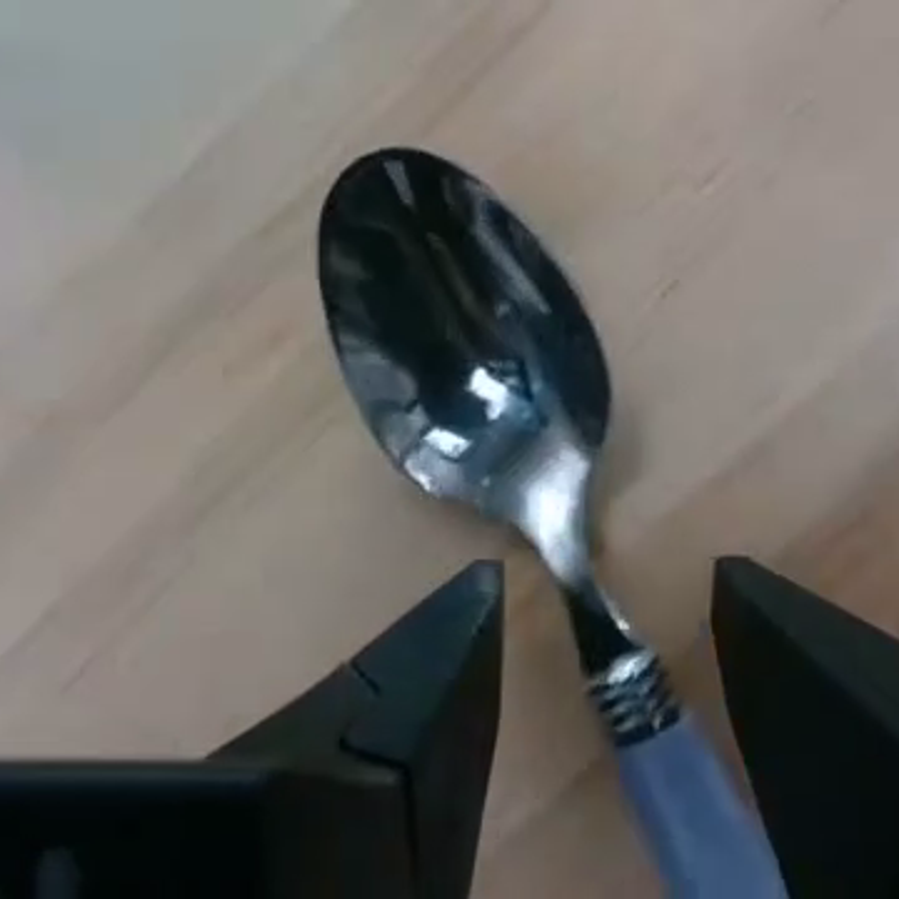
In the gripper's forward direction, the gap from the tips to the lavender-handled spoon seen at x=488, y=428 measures 0.3 in.
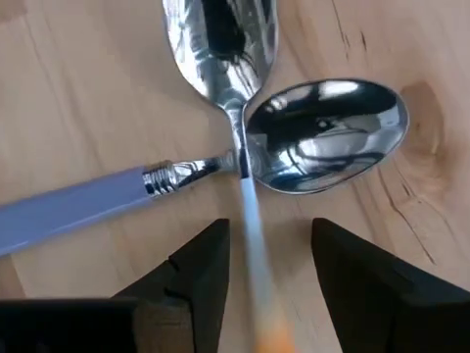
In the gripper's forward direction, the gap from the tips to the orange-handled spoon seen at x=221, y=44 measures 0.6 in.
